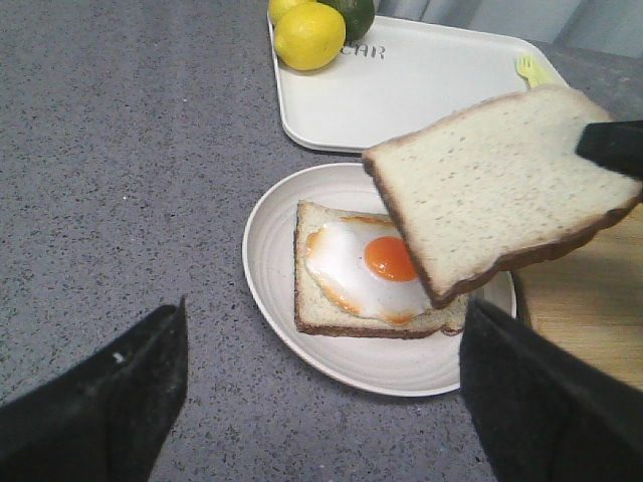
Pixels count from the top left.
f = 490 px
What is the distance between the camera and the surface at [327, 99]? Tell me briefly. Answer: 20.1 in.
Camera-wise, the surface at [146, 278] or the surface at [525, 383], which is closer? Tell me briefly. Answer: It's the surface at [525, 383].
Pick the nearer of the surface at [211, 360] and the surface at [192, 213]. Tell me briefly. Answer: Should be the surface at [211, 360].
